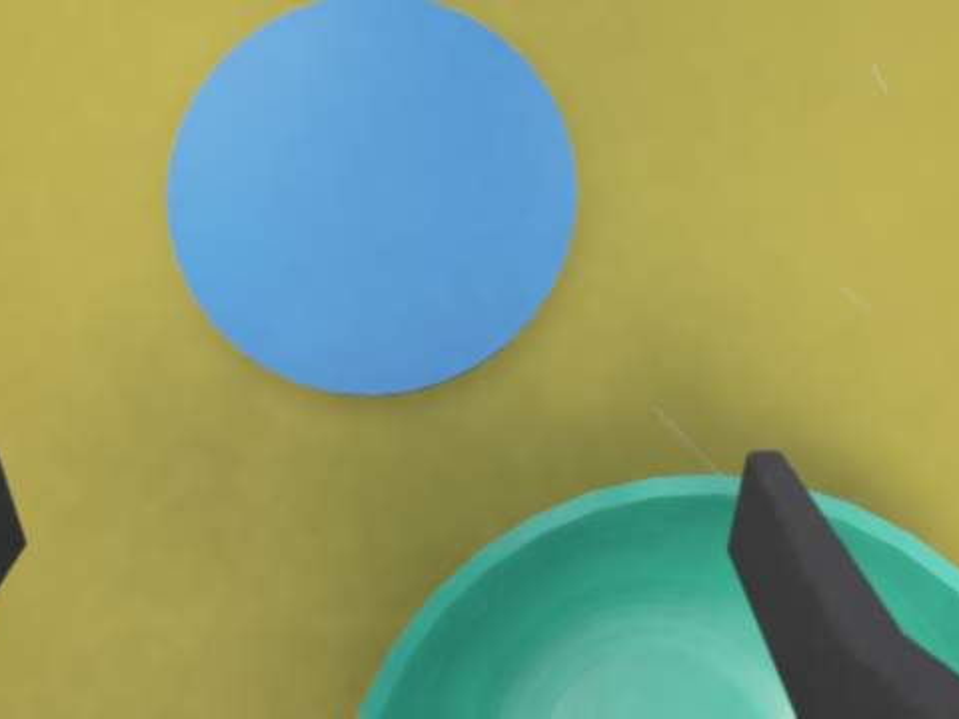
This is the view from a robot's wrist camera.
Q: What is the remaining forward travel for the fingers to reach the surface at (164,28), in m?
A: About 0.125 meters.
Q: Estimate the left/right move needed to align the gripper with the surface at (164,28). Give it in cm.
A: 5.6 centimeters left.
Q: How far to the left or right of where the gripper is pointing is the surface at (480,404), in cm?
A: 1.7 centimeters right.
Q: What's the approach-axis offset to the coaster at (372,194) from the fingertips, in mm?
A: About 98 millimeters.
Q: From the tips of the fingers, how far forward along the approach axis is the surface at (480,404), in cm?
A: About 7.5 centimeters.
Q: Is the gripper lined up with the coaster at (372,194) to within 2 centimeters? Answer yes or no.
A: Yes.
